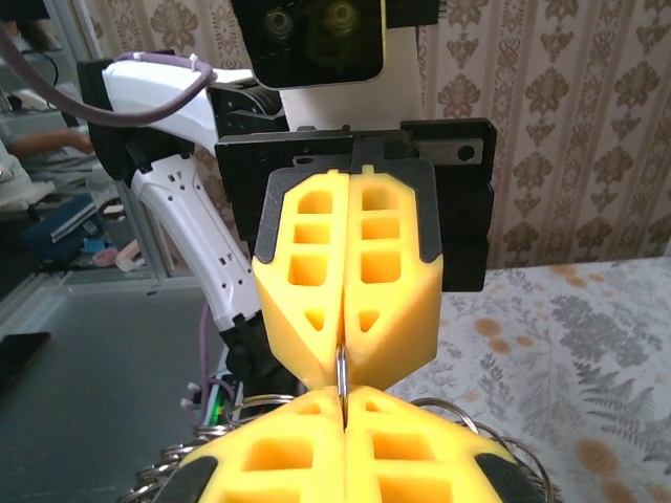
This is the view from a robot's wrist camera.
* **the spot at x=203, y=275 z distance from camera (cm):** 45
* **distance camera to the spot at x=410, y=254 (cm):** 11
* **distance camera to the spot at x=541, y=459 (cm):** 44
